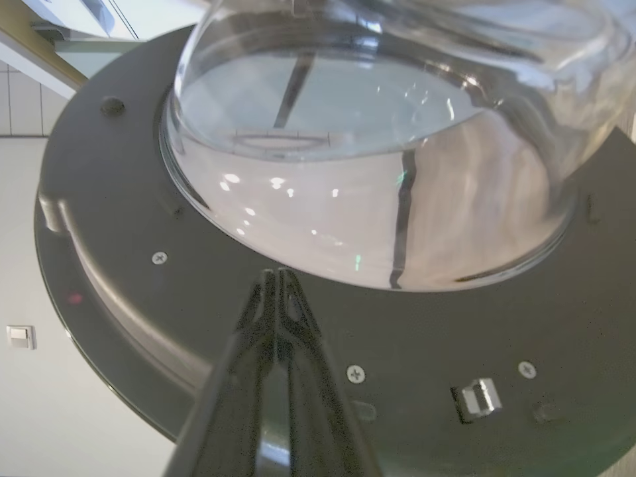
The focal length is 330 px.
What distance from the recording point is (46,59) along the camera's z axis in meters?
0.451

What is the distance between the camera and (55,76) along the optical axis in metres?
0.489

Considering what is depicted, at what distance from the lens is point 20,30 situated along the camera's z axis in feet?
1.269

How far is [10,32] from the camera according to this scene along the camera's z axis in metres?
0.369
